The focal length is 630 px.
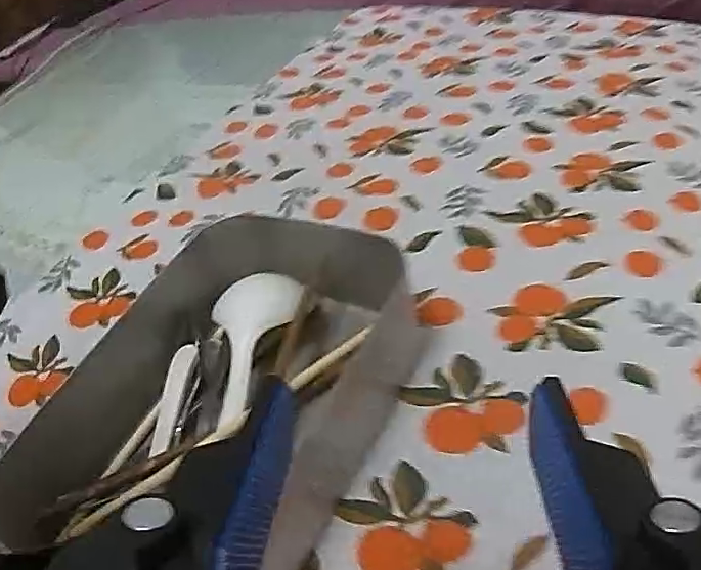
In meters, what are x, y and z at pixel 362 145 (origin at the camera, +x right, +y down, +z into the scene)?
(0.009, -0.107, 0.477)

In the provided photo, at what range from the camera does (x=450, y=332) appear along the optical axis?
31.9cm

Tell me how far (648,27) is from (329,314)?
1.569 ft

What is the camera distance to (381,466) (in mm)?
268

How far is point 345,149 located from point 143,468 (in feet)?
0.964

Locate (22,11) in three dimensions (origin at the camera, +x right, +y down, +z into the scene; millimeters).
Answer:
(-998, -782, 1565)

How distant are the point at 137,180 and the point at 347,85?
21.0cm

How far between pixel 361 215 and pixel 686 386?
0.736ft

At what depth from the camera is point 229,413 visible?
0.926ft

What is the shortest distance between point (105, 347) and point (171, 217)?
0.188 metres

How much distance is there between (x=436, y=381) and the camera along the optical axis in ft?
0.976

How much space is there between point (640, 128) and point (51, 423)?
425mm

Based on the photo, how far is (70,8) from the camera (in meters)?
1.649

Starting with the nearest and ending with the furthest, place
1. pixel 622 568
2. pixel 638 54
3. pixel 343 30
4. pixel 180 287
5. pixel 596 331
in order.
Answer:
pixel 622 568 → pixel 596 331 → pixel 180 287 → pixel 638 54 → pixel 343 30

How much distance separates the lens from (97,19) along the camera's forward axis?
1.510 meters

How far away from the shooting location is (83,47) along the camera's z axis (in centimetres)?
90.7

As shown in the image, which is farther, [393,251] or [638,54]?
[638,54]

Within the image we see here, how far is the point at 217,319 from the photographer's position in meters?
0.322

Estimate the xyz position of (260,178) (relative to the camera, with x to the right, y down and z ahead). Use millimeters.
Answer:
(-69, -80, 471)

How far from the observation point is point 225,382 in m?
0.308

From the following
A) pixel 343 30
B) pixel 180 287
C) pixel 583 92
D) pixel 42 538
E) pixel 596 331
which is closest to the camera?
pixel 42 538

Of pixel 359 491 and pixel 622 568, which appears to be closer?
pixel 622 568

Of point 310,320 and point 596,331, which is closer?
point 596,331
